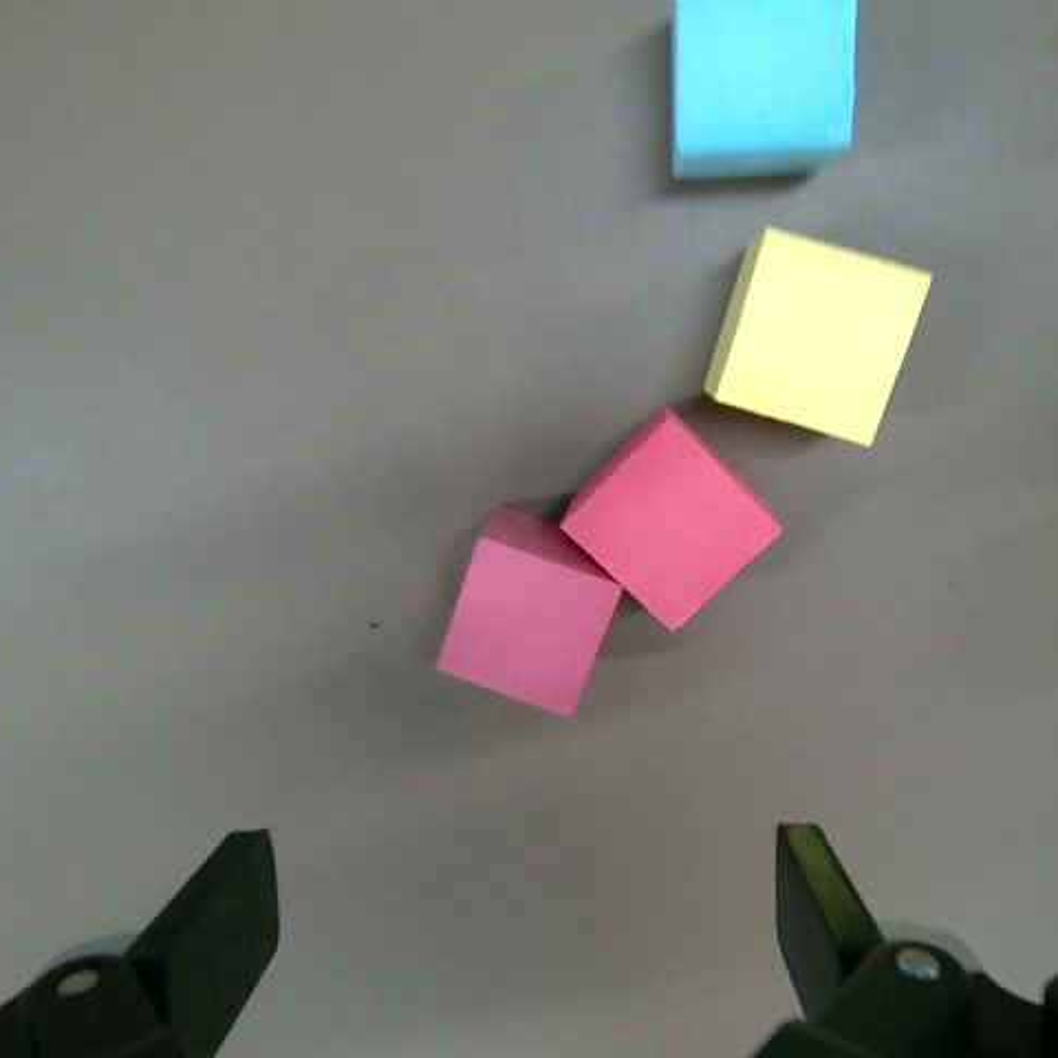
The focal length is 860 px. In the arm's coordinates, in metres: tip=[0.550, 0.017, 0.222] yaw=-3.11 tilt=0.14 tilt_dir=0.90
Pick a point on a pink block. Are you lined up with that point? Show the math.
Pink block: pixel (673, 523)
Where the gripper would land: (589, 592)
Offset right in the image ≈ 0.031 m
Offset up in the image ≈ 0.027 m
Image right, in the arm's axes = (cos(yaw), sin(yaw)) = (cos(-3.11), sin(-3.11)) = (-1.000, -0.032)
Image up, in the arm's axes = (-sin(yaw), cos(yaw)) = (0.032, -1.000)
Move = offset right · image right + offset up · image up = 0.031 · (-1.000, -0.032) + 0.027 · (0.032, -1.000) = (-0.030, -0.028) m
New position = tip + move = (0.550, 0.017) + (-0.030, -0.028) = (0.520, -0.011) m
Length of the move = √((-0.030)² + (-0.028)²) = 0.041 m
Lined up (within 0.02 m)? 0.041 ≥ 0.02, so no
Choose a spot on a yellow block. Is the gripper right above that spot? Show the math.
Yellow block: pixel (821, 320)
Where the gripper would land: (589, 592)
Offset right in the image ≈ 0.081 m
Offset up in the image ≈ 0.099 m
Image right, in the arm's axes = (cos(yaw), sin(yaw)) = (cos(-3.11), sin(-3.11)) = (-1.000, -0.032)
Image up, in the arm's axes = (-sin(yaw), cos(yaw)) = (0.032, -1.000)
Move = offset right · image right + offset up · image up = 0.081 · (-1.000, -0.032) + 0.099 · (0.032, -1.000) = (-0.078, -0.102) m
New position = tip + move = (0.550, 0.017) + (-0.078, -0.102) = (0.472, -0.085) m
Length of the move = √((-0.078)² + (-0.102)²) = 0.128 m
Lined up (within 0.02 m)? 0.128 ≥ 0.02, so no
